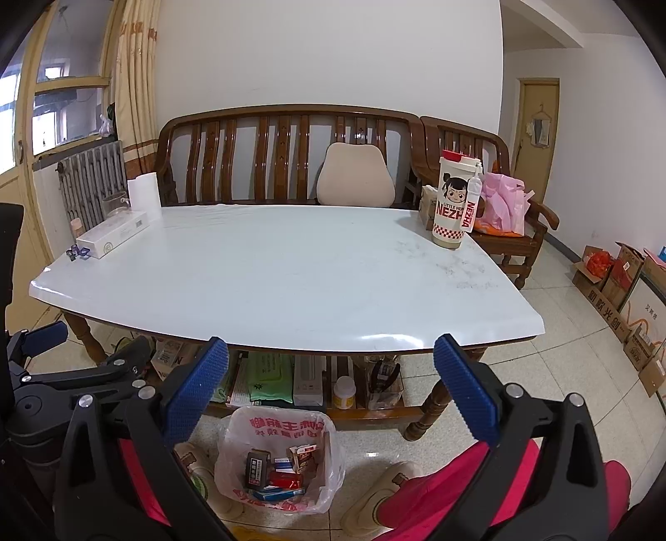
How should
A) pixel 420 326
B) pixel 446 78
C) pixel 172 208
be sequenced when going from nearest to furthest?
pixel 420 326
pixel 172 208
pixel 446 78

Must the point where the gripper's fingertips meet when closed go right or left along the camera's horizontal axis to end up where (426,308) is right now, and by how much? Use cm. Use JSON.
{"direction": "right", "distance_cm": 12.6}

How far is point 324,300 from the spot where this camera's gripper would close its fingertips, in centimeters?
21.3

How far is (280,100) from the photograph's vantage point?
51.05 inches

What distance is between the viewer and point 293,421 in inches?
18.78

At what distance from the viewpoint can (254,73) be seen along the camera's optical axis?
1.185 metres

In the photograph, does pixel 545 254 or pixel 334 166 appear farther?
pixel 545 254

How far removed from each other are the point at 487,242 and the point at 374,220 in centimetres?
80.5

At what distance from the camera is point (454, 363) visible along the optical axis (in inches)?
3.52

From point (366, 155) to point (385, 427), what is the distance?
51.09 inches

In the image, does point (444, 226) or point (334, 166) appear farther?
point (334, 166)

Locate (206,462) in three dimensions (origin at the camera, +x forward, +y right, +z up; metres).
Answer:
(0.470, -0.337, -0.519)

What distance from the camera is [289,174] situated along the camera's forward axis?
4.648ft

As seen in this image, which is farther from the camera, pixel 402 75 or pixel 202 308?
pixel 402 75

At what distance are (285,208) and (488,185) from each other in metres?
1.084

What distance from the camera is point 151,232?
20.31 inches

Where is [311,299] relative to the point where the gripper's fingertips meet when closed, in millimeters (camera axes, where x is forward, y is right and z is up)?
(214, -29, -6)

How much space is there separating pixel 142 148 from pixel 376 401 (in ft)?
5.618

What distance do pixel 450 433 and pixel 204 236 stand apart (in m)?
0.873

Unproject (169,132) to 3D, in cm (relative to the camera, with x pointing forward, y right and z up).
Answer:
(122.4, -105.6, 87.5)

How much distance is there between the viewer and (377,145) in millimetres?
1385

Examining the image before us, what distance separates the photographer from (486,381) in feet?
0.235

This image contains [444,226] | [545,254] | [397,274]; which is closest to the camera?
[397,274]

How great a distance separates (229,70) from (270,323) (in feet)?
5.494

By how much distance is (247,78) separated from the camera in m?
1.199

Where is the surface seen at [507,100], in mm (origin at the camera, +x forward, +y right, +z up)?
(2149, 2232, 2145)

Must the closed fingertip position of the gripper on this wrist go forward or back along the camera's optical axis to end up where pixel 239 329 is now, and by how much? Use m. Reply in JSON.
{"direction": "forward", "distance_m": 0.159}
